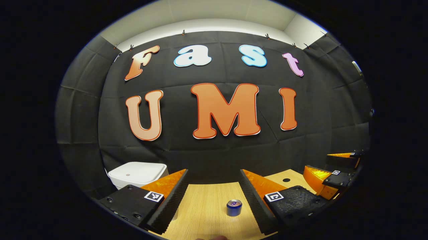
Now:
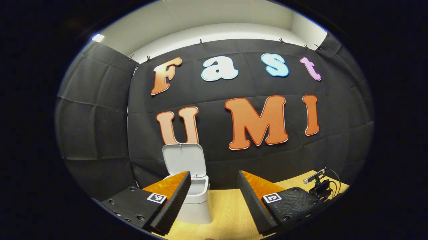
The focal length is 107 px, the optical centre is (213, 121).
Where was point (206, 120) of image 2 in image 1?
[171, 104]
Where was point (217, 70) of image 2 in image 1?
[190, 57]
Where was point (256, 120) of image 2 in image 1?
[224, 107]
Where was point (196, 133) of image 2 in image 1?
[159, 118]
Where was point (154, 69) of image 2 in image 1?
[133, 56]
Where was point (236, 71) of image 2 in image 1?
[210, 58]
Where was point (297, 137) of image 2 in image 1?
[271, 131]
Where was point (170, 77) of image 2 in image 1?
[144, 63]
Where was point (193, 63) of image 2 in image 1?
[169, 50]
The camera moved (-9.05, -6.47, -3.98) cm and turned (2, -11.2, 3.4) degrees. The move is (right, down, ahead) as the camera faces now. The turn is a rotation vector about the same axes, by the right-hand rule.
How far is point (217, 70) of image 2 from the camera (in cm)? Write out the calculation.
Match in image 1: (190, 57)
Lens distortion: too large to triangulate
Depth ≈ 68.6 cm
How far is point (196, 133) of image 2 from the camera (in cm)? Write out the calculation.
Match in image 1: (159, 118)
Lens distortion: too large to triangulate
Depth ≈ 66.1 cm
